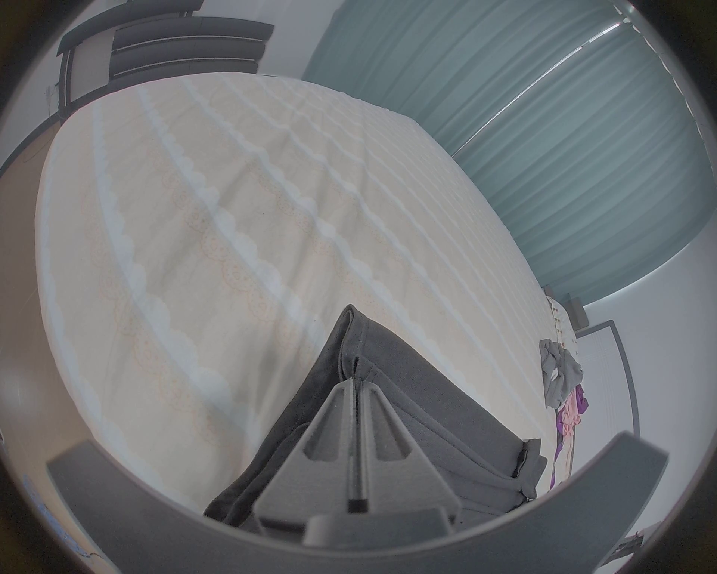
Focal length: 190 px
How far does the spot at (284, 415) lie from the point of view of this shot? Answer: Approximately 10 cm
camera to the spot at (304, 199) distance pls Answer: Approximately 18 cm
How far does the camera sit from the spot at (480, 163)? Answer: Approximately 112 cm
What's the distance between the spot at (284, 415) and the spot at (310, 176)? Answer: Approximately 23 cm
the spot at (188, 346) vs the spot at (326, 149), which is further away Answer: The spot at (326, 149)
